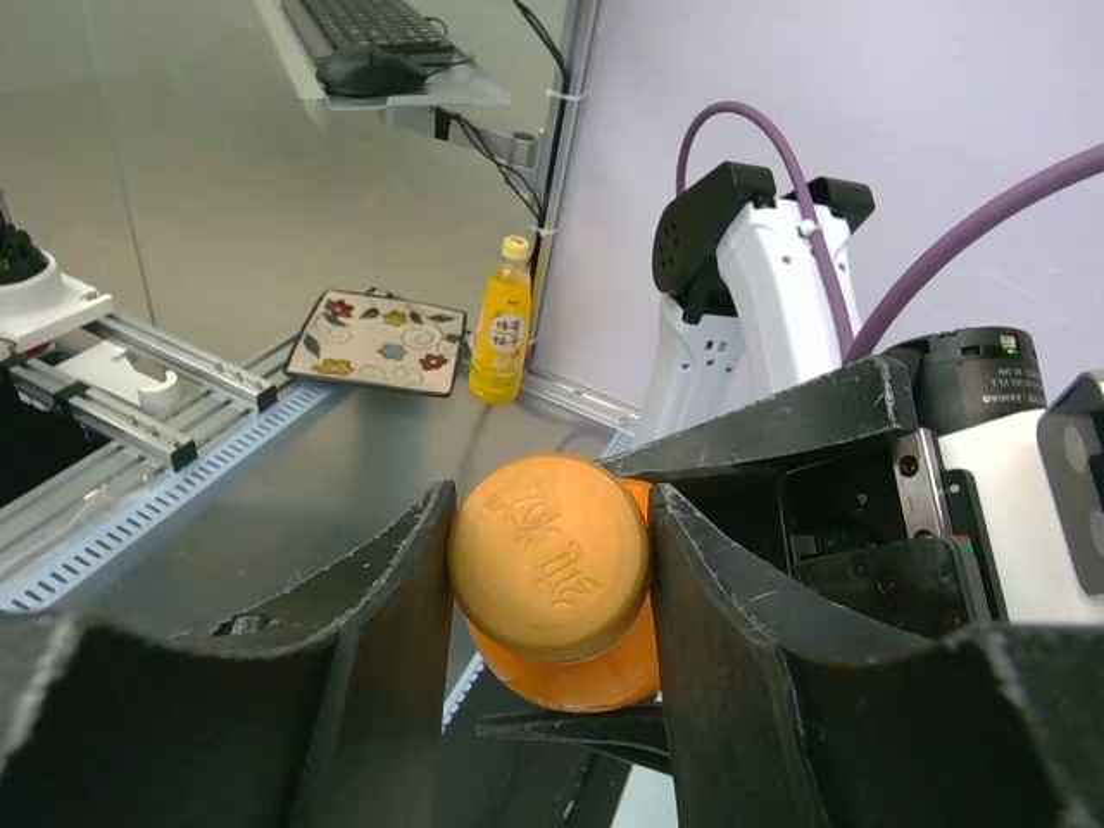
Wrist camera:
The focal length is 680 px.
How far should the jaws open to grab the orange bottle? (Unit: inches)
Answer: 1.4
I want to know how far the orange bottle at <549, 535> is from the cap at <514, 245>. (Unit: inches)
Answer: 27.3
